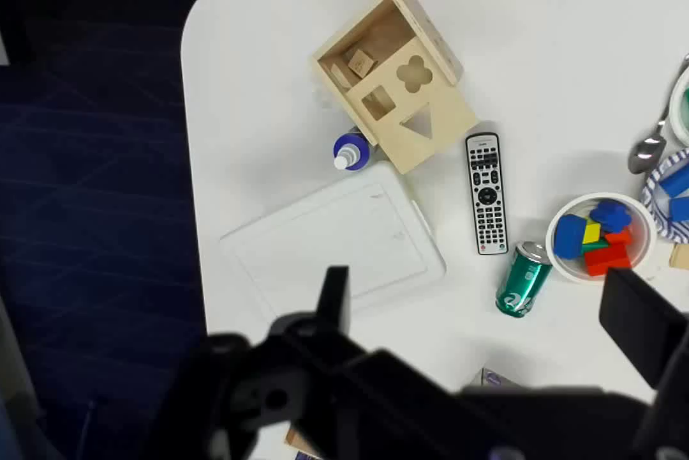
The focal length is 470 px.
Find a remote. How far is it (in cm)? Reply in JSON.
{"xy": [483, 141], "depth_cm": 73.3}
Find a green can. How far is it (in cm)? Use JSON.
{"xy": [529, 270], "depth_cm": 75.7}
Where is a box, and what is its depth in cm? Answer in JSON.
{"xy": [387, 66], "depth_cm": 59.9}
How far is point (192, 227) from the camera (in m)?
1.761
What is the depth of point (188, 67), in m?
0.775
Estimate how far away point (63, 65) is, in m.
1.597
